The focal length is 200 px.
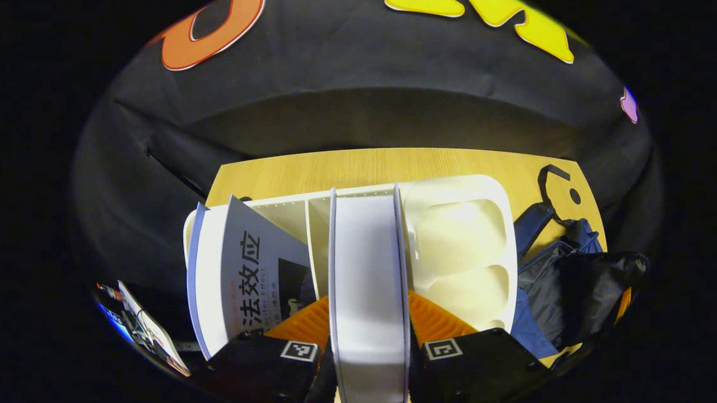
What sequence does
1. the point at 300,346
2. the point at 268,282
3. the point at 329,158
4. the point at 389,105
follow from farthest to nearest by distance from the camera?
the point at 329,158, the point at 389,105, the point at 268,282, the point at 300,346

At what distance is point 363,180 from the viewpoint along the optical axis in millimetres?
387

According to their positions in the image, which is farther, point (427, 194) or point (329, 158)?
point (329, 158)

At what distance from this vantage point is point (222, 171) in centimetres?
45.1

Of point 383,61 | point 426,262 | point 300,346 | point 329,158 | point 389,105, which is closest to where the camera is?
point 300,346

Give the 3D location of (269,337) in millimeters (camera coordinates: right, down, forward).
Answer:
(-43, 71, 64)

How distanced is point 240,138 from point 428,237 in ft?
1.431

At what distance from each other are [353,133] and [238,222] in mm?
326

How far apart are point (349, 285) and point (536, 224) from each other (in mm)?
391

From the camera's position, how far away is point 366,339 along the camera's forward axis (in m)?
0.084

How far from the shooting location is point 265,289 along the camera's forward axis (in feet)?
0.355

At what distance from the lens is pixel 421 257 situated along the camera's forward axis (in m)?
0.150

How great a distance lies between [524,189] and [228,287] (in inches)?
20.65

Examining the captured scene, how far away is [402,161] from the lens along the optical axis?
1.311ft

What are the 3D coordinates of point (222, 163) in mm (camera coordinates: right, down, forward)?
(-391, -125, 457)

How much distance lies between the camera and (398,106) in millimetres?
295

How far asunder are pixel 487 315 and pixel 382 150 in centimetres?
39.1

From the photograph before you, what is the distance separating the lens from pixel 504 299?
0.124 m

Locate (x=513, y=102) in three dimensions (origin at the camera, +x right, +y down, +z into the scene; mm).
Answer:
(276, -212, 232)

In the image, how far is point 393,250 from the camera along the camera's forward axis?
11.7 cm

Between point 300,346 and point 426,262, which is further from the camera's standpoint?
point 426,262

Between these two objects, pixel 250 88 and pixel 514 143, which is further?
pixel 514 143

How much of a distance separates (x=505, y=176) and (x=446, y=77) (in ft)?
0.932
